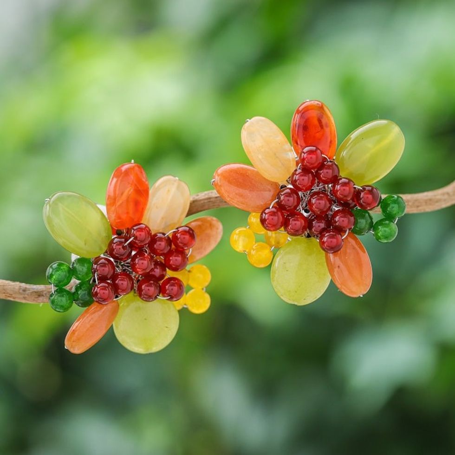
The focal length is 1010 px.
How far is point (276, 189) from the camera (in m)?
0.190
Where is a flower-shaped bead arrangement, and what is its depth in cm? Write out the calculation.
Pixel: (312, 201)
Edges: (301, 304), (323, 105)
Span in the image = √((323 - 301)² + (304 - 105)²) = 200 px
Physical span ≈ 3.7 cm
Distance = focal length × physical span / span in the image = 1010 × 3.7 / 200 = 18.7 cm
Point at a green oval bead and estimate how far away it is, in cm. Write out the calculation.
Pixel: (77, 224)
Edges: (48, 198), (105, 249)
Span in the image = √((105 - 48)² + (249 - 198)²) = 76 px
Physical span ≈ 1.4 cm
Distance = focal length × physical span / span in the image = 1010 × 1.4 / 76 = 18.6 cm
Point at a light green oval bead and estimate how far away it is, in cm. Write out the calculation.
Pixel: (370, 152)
Edges: (341, 175), (399, 128)
Span in the image = √((399 - 341)² + (175 - 128)²) = 75 px
Physical span ≈ 1.4 cm
Distance = focal length × physical span / span in the image = 1010 × 1.4 / 75 = 18.9 cm
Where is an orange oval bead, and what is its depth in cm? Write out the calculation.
Pixel: (126, 196)
Edges: (121, 228), (133, 163)
Span in the image = √((133 - 121)² + (228 - 163)²) = 66 px
Physical span ≈ 1.2 cm
Distance = focal length × physical span / span in the image = 1010 × 1.2 / 66 = 18.4 cm
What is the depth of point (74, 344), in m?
0.187
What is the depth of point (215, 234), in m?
0.198
